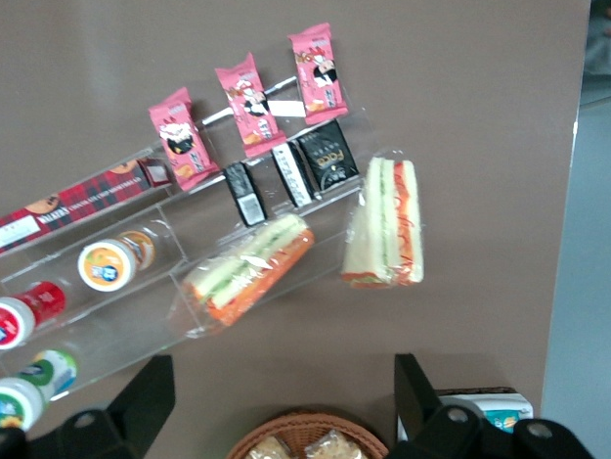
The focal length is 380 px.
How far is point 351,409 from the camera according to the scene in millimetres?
624

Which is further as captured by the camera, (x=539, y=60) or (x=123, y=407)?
(x=539, y=60)

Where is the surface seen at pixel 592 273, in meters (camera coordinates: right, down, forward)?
(1.080, 0.166, 1.386)

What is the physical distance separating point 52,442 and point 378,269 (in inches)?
10.53

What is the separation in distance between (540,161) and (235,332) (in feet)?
1.790

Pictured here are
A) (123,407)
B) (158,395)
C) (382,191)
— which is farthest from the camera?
(382,191)

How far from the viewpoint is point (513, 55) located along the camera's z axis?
21.59 inches

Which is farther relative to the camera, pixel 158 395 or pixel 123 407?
pixel 158 395

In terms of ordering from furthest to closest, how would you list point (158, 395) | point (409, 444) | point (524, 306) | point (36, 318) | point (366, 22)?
point (524, 306) > point (366, 22) > point (36, 318) > point (158, 395) > point (409, 444)

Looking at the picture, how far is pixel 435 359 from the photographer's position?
61.5 centimetres

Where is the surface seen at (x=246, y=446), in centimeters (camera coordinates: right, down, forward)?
(-9.1, 33.7, 58.2)

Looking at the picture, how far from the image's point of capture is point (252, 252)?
367 millimetres

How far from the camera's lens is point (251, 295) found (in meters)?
0.353

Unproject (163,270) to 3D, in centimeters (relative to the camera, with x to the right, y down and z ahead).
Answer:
(-21.5, 6.2, 57.3)

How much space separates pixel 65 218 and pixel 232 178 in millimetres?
218

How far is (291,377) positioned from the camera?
0.613m

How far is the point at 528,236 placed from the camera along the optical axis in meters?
0.588

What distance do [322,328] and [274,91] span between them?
37.0 cm

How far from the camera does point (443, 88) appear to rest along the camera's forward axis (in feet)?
1.815

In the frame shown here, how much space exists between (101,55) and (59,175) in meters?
0.185

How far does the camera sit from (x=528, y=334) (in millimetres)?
612

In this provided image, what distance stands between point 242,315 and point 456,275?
0.344 metres
